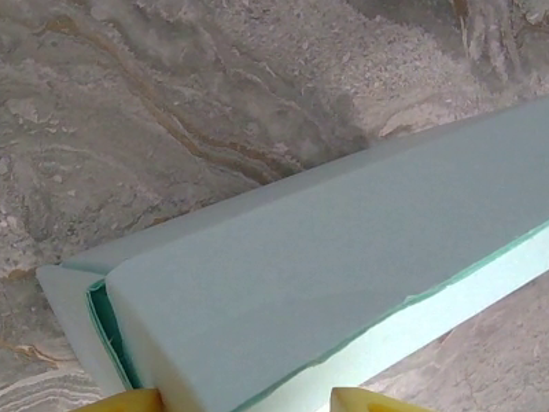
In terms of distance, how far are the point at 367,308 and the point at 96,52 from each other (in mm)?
156

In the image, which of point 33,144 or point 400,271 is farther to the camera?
point 33,144

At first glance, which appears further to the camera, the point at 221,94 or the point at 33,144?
the point at 221,94

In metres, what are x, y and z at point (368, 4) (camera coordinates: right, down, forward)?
(0.045, -0.097, 0.264)

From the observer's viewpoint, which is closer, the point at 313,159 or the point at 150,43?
the point at 150,43

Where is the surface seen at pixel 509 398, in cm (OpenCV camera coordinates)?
(12.7, 10.5, 29.7)

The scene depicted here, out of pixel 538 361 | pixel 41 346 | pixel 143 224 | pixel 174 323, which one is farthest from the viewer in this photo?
pixel 538 361

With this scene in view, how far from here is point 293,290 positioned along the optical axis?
8.5 centimetres

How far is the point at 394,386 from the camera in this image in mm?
256

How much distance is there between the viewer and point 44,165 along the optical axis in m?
0.18

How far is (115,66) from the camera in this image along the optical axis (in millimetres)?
198

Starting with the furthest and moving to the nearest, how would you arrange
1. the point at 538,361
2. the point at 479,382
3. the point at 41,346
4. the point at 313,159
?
the point at 538,361, the point at 479,382, the point at 313,159, the point at 41,346

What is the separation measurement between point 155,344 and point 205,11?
0.17 meters

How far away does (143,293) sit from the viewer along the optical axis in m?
0.09

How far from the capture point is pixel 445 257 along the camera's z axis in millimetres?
92

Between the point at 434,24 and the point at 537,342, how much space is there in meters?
0.19

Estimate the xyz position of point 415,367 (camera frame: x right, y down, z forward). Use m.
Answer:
(0.068, 0.078, 0.264)

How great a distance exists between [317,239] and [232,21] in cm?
15.3

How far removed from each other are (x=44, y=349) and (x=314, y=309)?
133mm

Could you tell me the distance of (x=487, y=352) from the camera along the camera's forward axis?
290 mm

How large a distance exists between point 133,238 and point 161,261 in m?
0.10

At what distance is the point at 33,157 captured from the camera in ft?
0.59

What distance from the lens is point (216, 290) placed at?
0.09 meters
